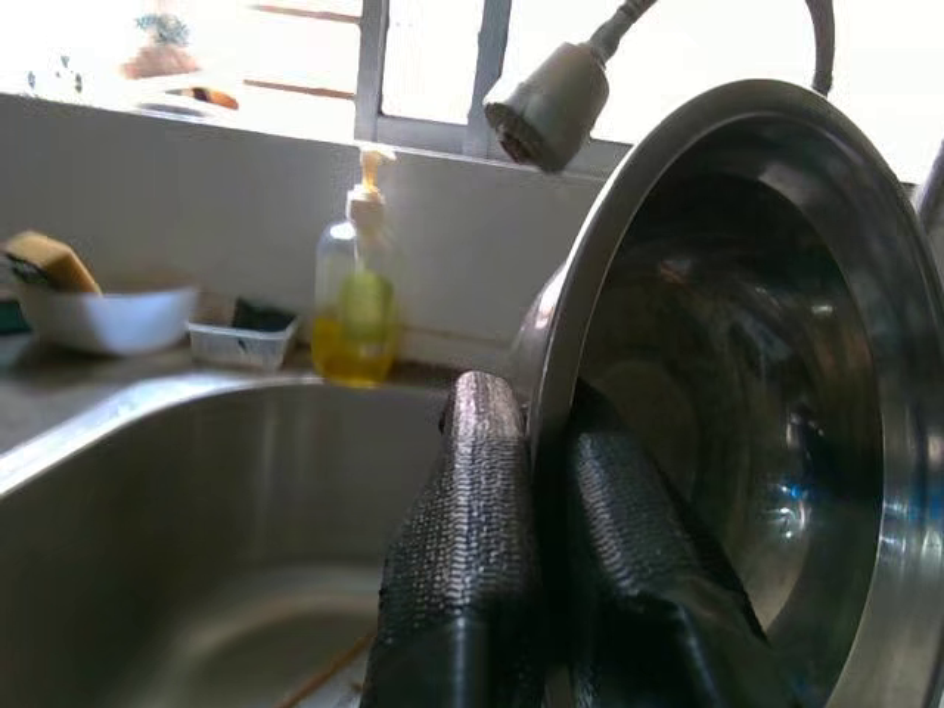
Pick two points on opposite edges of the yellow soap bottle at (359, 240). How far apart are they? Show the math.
Actual size ~ 19.5 cm
Edges: (352, 385), (365, 146)
Size in pixels = sqrt((365 - 352)**2 + (385 - 146)**2) = 239 px
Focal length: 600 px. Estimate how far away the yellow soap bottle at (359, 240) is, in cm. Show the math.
Depth = focal length * actual size / size in pixels = 600 * 19.5 / 239 = 49.0 cm
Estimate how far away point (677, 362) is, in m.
0.167
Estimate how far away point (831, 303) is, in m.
0.162
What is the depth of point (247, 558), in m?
0.491
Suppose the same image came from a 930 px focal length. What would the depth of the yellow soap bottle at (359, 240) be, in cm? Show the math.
Depth = focal length * actual size / size in pixels = 930 * 19.5 / 239 = 75.9 cm
